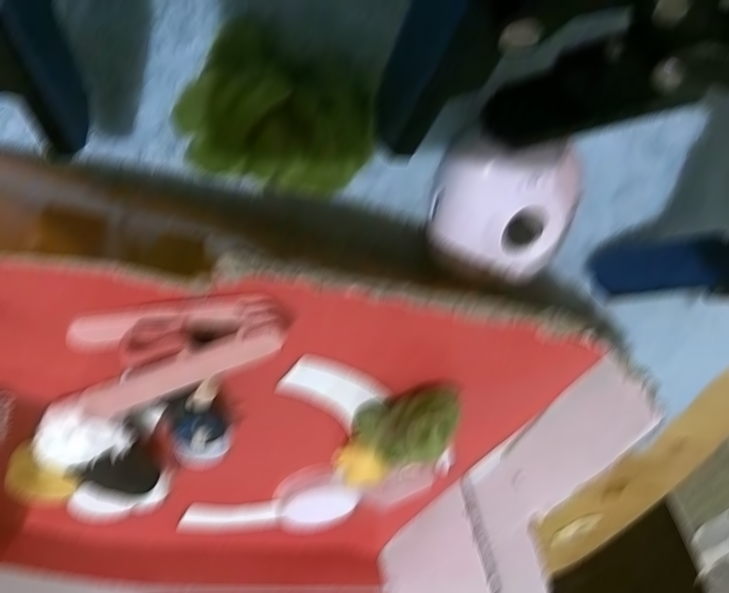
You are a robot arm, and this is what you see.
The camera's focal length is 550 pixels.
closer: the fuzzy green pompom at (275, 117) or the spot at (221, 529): the fuzzy green pompom at (275, 117)
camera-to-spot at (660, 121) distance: 17.3 cm
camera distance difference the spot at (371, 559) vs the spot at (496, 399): 8.1 cm
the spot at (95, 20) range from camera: 10.4 cm
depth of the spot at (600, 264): 19.5 cm
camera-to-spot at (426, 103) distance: 9.6 cm
